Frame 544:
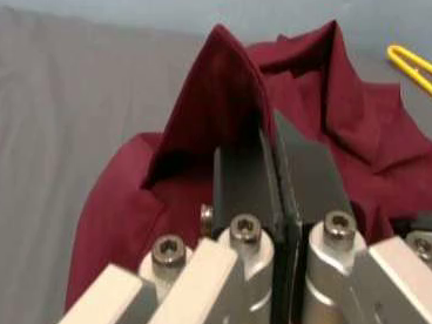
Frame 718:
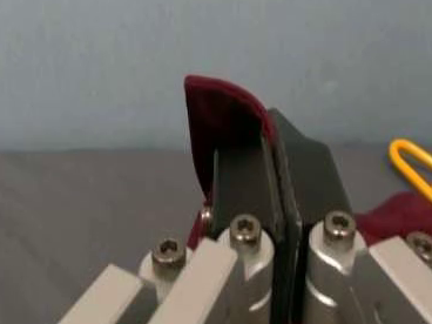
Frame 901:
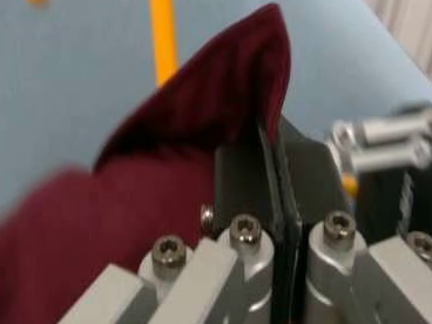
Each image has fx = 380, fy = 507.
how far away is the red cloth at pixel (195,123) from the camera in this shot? 0.148 m
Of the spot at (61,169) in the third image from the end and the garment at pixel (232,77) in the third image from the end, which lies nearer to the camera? The garment at pixel (232,77) in the third image from the end
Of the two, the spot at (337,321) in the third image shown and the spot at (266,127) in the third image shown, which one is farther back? The spot at (266,127) in the third image shown
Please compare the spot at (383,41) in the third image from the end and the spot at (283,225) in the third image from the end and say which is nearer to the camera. The spot at (283,225) in the third image from the end
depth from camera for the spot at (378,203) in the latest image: 0.206 m
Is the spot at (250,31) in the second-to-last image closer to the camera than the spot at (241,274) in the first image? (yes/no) No
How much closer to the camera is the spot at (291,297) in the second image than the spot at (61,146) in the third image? 0.428 m
